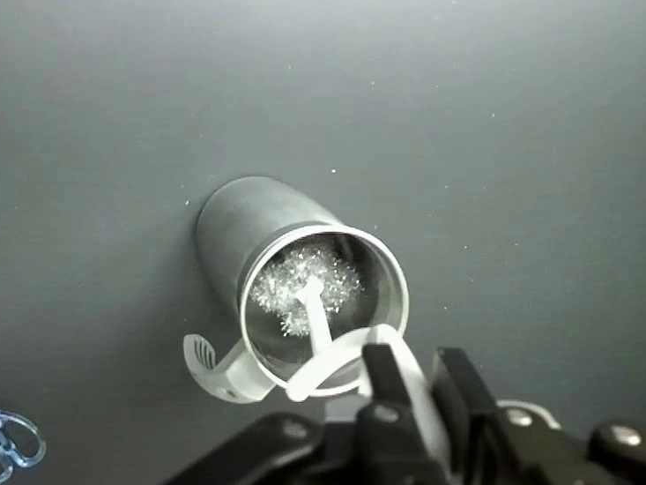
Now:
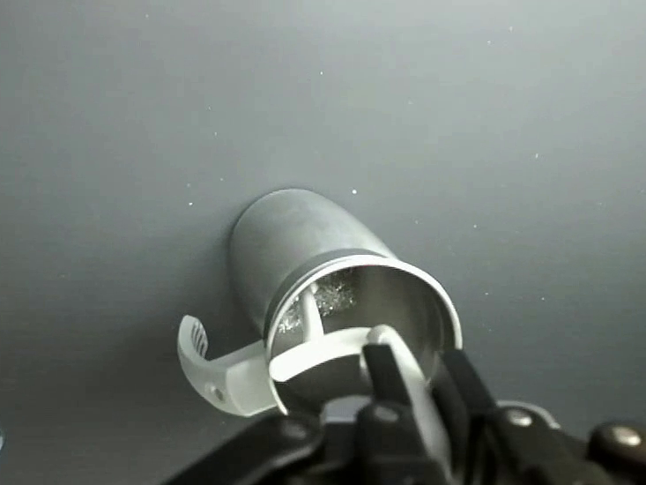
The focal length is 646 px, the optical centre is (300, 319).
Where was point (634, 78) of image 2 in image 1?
[570, 33]
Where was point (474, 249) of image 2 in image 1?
[448, 209]
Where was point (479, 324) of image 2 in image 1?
[461, 275]
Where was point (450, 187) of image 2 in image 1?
[418, 155]
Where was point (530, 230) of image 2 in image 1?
[496, 184]
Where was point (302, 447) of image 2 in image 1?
on the gripper
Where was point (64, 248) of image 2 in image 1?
[77, 260]
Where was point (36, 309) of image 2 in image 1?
[59, 319]
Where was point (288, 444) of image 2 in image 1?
on the gripper
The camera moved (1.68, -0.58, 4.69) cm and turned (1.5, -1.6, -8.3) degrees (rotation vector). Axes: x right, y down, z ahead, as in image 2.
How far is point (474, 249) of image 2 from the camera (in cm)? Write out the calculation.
Same point in image 1: (448, 209)
Lens distortion: small
With the camera's turn undone = (448, 209) rotated by (-1.5, 1.6, 8.3) degrees = (480, 249)
Disparity in x = 480 - 474 = 6 px, too small to triangulate
Depth ≈ 51.4 cm
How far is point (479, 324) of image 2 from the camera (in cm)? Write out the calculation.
Same point in image 1: (461, 275)
Lens distortion: small
With the camera's turn undone = (461, 275) rotated by (-1.5, 1.6, 8.3) degrees = (484, 317)
Disparity in y = 317 - 324 = -7 px, too small to triangulate
Depth ≈ 53.4 cm
